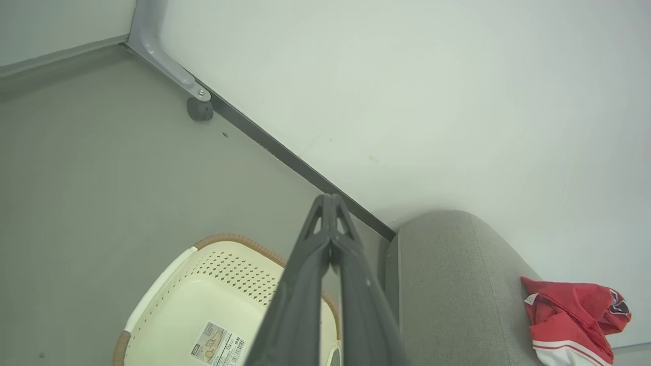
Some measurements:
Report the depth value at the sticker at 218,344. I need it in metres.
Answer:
0.436
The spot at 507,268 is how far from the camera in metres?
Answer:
0.586
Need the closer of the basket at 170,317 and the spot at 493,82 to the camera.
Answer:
basket at 170,317
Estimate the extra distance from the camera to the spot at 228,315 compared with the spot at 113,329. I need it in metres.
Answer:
0.117
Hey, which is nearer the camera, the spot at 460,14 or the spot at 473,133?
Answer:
spot at 460,14
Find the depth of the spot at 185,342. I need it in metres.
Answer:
0.406
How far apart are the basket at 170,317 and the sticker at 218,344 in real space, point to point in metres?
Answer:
0.098
